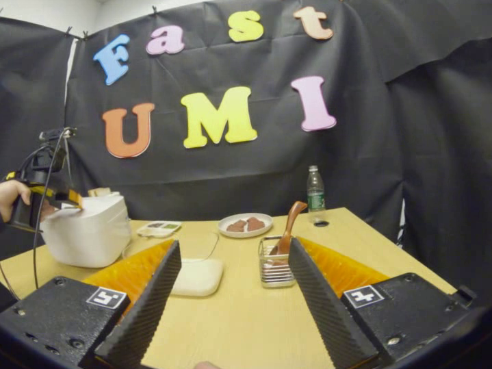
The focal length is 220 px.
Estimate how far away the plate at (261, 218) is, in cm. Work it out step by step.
Actual size ≈ 19.4 cm
Edge pixels: (218, 225), (272, 225)
Size in pixels = 272 − 218 = 54 px
Distance from the camera = focal length × actual size ÷ size in pixels = 220 × 19.4 ÷ 54 = 79.0 cm
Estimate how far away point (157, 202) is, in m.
1.029
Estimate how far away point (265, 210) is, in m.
0.977
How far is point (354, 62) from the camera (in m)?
0.889
